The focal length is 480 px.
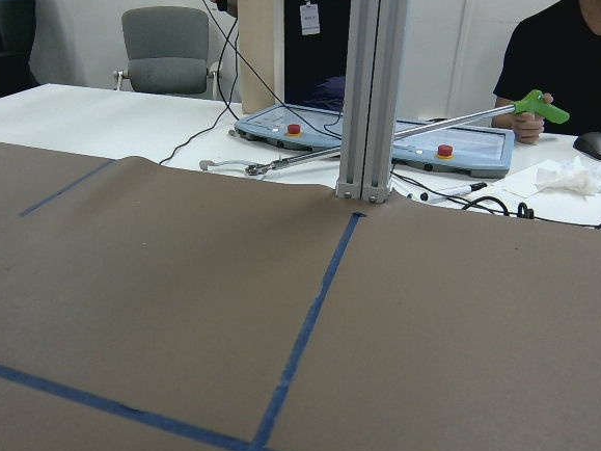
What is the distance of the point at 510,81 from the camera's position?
1.407 metres

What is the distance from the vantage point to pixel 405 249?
1.762 ft

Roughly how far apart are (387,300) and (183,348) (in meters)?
0.193

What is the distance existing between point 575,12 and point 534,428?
1309 millimetres

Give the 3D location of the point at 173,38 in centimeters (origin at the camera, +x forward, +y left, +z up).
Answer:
(243.7, 64.8, 95.3)

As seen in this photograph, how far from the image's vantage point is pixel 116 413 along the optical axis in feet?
1.124

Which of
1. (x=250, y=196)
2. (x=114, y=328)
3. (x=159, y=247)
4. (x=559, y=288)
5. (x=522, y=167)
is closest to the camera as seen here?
(x=114, y=328)

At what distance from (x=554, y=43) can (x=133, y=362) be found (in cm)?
137.2

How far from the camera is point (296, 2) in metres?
1.441

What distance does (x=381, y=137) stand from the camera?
57.5cm

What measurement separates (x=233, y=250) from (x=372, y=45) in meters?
0.273

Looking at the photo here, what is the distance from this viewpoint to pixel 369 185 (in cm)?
60.9

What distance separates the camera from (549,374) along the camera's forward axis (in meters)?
0.384

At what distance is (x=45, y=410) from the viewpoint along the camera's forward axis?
34.3 centimetres

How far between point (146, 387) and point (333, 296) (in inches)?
7.40

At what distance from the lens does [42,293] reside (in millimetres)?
459

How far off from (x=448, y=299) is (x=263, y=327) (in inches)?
7.10

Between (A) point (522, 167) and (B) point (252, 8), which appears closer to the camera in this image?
(A) point (522, 167)

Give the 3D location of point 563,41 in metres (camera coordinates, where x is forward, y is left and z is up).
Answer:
(1.296, -0.704, 0.495)

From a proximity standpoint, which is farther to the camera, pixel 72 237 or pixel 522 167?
pixel 522 167

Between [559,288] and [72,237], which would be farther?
[72,237]

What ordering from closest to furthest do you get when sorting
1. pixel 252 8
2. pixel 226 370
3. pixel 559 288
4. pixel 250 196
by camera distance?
pixel 226 370 → pixel 559 288 → pixel 250 196 → pixel 252 8

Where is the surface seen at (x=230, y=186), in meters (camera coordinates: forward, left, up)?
(0.673, 0.098, 0.055)
